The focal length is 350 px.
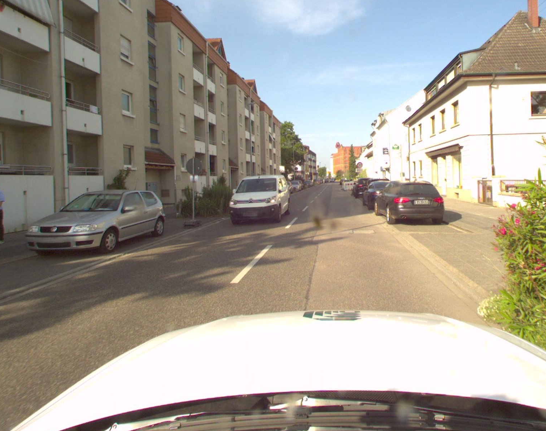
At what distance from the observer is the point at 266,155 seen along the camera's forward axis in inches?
2182

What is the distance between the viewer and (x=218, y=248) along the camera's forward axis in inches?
332

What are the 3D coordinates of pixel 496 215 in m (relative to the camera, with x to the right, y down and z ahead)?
(2.21, 0.01, 3.17)

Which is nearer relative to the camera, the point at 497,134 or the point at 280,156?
the point at 497,134

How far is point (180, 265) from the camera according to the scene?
692 cm

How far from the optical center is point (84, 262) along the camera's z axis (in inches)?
311

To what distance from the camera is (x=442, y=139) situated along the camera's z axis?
2227cm

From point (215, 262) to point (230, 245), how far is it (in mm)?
1611

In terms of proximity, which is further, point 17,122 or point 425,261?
point 17,122

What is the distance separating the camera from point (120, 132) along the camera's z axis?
18.4m

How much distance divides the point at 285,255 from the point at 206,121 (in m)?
24.9

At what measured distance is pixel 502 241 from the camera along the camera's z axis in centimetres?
337

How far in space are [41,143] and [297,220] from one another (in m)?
10.1

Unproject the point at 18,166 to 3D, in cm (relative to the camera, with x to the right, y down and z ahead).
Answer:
(-929, -191, 1459)

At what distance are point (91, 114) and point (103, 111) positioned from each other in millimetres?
770

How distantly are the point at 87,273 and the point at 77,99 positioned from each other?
13.4 metres

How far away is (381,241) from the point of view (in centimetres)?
817

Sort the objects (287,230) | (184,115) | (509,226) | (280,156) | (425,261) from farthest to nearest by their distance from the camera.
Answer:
(280,156) → (184,115) → (287,230) → (425,261) → (509,226)

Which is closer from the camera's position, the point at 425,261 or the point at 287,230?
the point at 425,261

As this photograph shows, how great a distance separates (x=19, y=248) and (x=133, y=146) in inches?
410

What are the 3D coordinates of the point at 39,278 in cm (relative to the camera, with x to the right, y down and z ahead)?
(-392, 102, 687)

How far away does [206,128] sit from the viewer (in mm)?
29835

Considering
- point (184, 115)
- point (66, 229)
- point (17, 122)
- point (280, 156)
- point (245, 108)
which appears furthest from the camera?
point (280, 156)
